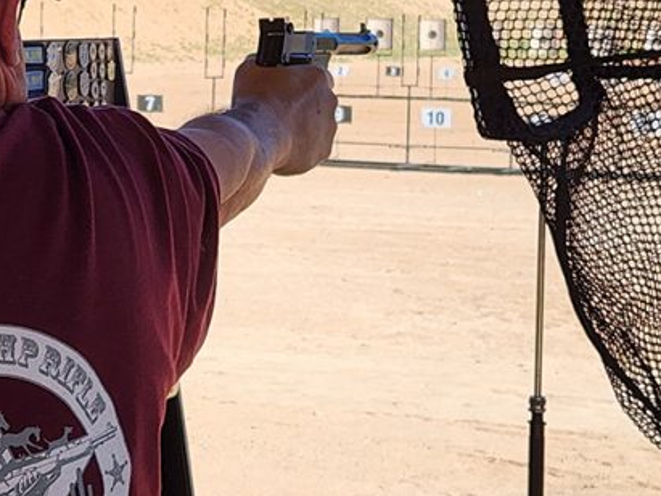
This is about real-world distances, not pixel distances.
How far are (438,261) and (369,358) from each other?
2608mm

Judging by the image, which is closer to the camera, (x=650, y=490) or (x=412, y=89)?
(x=650, y=490)

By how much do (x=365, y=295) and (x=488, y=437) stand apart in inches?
111

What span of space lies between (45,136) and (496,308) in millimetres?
7570

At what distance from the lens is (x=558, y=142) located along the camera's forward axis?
83.3 inches

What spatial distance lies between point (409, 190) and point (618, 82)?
11.5 meters

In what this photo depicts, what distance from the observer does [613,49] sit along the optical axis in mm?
2110

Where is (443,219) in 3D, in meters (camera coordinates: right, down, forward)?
(0.77, -0.20, 11.92)

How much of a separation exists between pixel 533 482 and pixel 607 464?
145 inches

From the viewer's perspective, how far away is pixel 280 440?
6.24m

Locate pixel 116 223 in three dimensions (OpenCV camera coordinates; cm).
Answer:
(-16, -2, 130)

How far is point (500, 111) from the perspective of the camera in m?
2.07

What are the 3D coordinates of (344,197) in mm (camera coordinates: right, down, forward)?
(108, -388, 13164)

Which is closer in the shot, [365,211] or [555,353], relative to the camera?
[555,353]

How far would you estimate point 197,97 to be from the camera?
24.2 metres

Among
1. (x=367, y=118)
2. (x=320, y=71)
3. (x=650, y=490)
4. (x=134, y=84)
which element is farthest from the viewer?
(x=134, y=84)

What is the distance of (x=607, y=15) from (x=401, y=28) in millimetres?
37192

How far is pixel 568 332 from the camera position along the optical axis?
8.11 m

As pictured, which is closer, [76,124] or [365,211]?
[76,124]

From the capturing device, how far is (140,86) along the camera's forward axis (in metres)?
26.1

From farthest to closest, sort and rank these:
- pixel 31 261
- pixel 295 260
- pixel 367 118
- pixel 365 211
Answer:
pixel 367 118, pixel 365 211, pixel 295 260, pixel 31 261

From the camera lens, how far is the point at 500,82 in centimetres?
207

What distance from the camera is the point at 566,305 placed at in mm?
8883
